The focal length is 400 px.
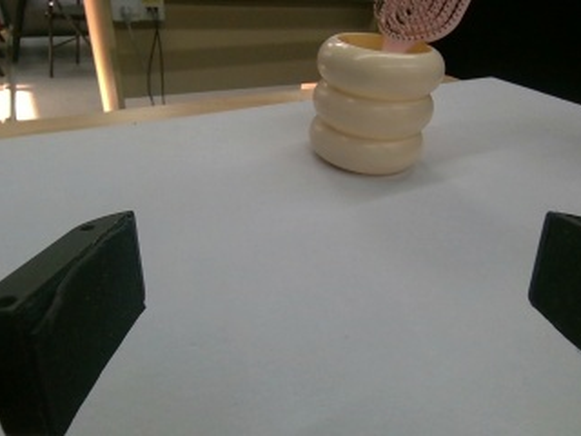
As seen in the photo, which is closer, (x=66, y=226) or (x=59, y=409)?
(x=59, y=409)

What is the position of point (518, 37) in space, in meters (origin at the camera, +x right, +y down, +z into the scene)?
(0.535, -0.425, 0.914)

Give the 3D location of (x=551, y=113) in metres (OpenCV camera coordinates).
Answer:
(0.350, -0.140, 0.522)

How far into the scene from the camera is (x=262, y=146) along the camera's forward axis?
37.4 cm

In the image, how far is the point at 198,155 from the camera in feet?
1.141

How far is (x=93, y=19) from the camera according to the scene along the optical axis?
4.796 ft

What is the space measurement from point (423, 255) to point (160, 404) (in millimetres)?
175

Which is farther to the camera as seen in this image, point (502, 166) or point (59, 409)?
point (502, 166)

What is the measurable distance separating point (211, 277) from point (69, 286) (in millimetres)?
160

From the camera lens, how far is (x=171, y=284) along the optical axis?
0.217 metres

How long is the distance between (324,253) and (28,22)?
11.883ft

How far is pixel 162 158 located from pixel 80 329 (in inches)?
11.36

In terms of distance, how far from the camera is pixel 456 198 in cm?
31.8

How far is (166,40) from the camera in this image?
4.692 ft

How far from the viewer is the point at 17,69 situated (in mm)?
2828

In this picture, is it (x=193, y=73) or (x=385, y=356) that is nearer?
(x=385, y=356)

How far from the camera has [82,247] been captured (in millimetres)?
72
